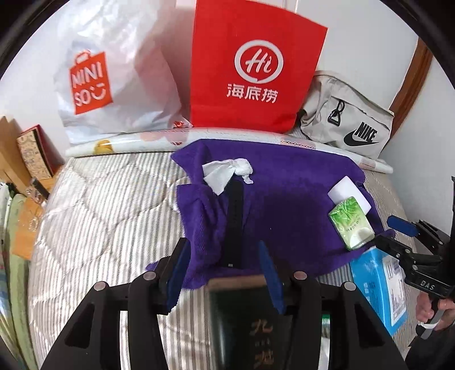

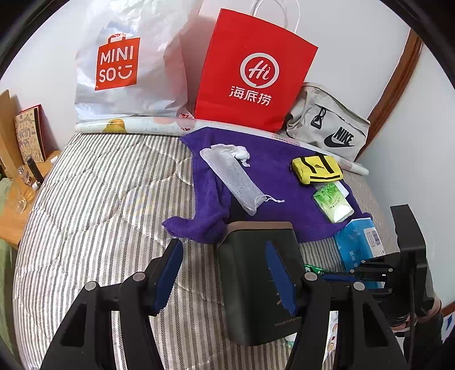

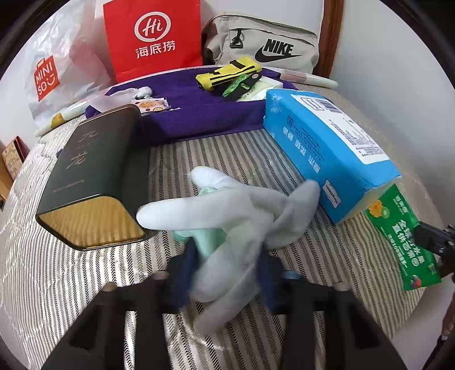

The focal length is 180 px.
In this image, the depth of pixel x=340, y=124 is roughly 0.13 m.
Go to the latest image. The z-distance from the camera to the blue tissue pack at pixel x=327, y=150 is 0.12 m.
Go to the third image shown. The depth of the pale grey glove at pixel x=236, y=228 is 0.10 m.
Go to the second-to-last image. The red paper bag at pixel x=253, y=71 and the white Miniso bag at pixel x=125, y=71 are 0.25 m apart.
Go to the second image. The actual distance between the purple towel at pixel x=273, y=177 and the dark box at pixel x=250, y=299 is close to 0.24 m.
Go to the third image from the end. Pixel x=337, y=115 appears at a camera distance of 0.30 m.
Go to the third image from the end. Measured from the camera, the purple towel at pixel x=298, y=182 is 0.29 m away.
